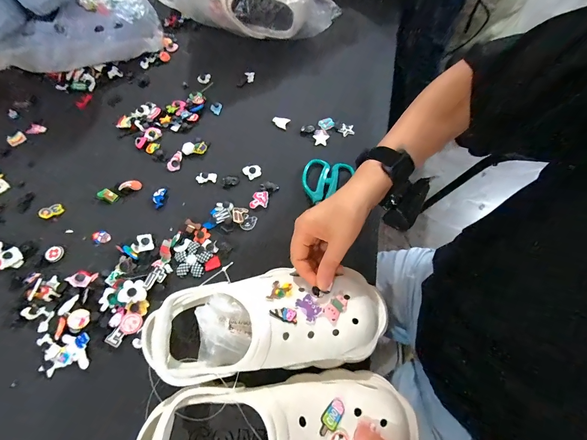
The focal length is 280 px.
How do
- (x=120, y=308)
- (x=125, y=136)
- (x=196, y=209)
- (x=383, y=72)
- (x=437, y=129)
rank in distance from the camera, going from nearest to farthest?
1. (x=437, y=129)
2. (x=120, y=308)
3. (x=196, y=209)
4. (x=125, y=136)
5. (x=383, y=72)

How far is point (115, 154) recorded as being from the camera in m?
0.507

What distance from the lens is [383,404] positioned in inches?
10.51

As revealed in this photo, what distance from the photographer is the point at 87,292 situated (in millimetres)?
388

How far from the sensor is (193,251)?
40.6 cm

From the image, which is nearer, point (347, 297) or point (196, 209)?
point (347, 297)

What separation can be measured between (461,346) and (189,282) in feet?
1.466

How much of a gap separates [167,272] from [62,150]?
0.346 meters

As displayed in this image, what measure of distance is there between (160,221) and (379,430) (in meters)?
0.392

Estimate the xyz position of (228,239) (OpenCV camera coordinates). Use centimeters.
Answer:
(-9.8, 2.9, 42.1)

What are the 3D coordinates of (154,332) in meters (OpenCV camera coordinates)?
(-0.141, 0.114, 0.283)

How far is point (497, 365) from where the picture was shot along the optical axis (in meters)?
0.431

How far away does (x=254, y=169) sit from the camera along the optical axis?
46.8cm

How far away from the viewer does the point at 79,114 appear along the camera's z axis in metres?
0.561

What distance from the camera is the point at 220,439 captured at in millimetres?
276

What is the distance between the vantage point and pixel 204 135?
1.700 feet

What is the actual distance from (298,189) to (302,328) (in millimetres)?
236

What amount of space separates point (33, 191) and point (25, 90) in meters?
0.272

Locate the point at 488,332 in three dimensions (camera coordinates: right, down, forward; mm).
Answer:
(314, 181, 448)

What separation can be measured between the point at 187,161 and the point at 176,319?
278 mm

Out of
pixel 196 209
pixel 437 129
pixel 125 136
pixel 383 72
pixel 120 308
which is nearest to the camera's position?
pixel 437 129

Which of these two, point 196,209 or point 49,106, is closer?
point 196,209

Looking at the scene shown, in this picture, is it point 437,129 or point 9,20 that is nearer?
point 437,129
